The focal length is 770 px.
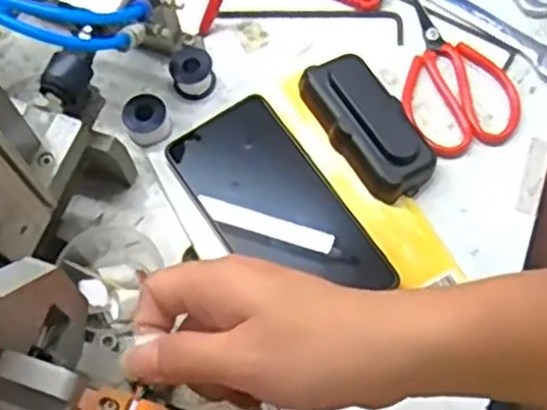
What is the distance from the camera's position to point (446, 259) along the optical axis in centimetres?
48.7

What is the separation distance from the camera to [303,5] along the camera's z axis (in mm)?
571

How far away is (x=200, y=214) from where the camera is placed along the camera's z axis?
50.8 centimetres

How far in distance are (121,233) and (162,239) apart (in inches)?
1.08

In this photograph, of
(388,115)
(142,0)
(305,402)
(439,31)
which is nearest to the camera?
(305,402)

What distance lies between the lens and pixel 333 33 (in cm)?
55.5

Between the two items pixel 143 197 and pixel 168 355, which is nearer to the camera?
pixel 168 355

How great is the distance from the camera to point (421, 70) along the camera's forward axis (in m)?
0.539

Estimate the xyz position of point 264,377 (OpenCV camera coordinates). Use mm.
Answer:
(-3, 68, 303)

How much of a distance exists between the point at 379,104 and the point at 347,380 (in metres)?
0.248

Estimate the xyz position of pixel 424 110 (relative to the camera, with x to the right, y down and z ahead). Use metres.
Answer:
(0.105, -0.066, 0.530)

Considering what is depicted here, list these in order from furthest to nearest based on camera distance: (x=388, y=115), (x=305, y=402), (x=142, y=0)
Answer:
(x=388, y=115)
(x=142, y=0)
(x=305, y=402)

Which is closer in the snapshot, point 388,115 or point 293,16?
point 388,115

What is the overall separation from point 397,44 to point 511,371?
0.943ft

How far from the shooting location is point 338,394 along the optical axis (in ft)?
1.001

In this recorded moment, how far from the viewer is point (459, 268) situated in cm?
48.6

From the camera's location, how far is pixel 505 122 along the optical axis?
1.709 feet

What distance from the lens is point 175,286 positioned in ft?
1.094

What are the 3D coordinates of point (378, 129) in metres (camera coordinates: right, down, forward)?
(0.068, -0.050, 0.495)

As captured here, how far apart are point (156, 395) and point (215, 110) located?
24.7 centimetres

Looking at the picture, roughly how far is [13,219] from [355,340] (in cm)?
18.2

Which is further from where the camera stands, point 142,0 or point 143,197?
point 143,197

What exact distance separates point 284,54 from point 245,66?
0.030m
